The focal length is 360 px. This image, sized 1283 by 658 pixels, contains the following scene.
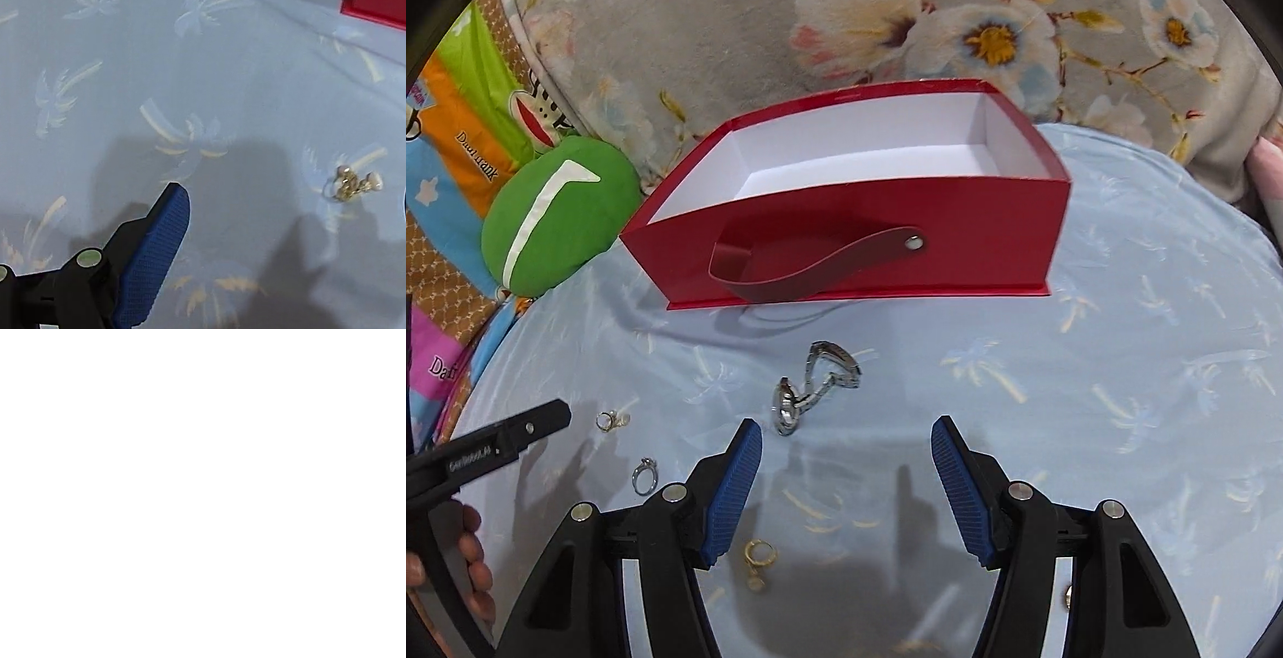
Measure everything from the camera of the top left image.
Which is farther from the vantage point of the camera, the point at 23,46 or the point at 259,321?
the point at 23,46

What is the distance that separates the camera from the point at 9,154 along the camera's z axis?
18.1cm

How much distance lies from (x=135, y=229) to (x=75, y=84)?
131 mm

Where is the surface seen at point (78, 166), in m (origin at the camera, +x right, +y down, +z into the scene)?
(-0.064, 0.003, 0.176)

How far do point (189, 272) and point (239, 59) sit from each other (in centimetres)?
11.8

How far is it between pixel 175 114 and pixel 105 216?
0.06 meters

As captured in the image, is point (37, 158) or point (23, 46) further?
point (23, 46)

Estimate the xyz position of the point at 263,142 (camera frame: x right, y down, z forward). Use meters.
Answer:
(0.030, -0.011, 0.174)

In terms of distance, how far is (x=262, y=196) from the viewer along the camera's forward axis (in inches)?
6.45

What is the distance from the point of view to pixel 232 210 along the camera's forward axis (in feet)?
0.53

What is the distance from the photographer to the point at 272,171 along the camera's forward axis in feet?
0.55

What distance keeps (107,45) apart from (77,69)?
2.4 cm

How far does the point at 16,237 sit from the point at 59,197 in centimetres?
3.3

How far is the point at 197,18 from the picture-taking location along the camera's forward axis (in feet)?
0.69

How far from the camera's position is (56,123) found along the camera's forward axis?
0.612 ft

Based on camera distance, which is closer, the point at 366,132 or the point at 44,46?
the point at 366,132

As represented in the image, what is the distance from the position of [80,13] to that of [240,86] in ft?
0.41

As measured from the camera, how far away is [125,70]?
19.8 cm

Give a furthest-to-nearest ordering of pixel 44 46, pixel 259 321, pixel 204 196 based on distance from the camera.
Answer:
pixel 44 46, pixel 204 196, pixel 259 321

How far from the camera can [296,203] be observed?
0.527ft

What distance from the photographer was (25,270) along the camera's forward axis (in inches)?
6.13

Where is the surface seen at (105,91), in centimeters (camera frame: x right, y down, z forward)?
(-5.6, -3.8, 19.3)

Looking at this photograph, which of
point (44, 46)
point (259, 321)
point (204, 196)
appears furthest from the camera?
point (44, 46)
